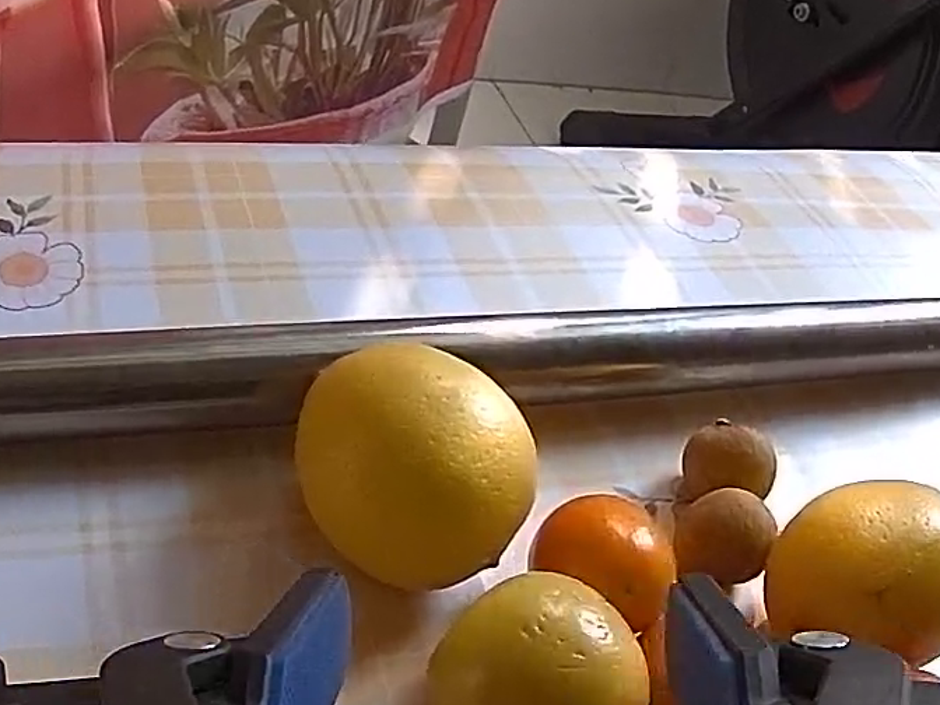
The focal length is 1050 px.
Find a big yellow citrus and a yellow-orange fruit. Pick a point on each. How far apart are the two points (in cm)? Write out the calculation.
Big yellow citrus: pixel (411, 463), depth ≈ 23.1 cm
Yellow-orange fruit: pixel (877, 567), depth ≈ 24.2 cm
Difference across the image ≈ 11.6 cm
Depth difference = 24.2 − 23.1 = 1.1 cm
Total distance = √(difference across the image² + depth difference²) = √(11.6² + 1.1²) = 11.7 cm
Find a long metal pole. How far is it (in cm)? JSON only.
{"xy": [102, 365], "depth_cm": 25.3}
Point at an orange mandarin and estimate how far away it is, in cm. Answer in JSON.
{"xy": [606, 560], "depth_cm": 24.3}
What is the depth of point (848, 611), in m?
0.242
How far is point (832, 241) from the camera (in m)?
0.453
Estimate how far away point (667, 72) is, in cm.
161.2
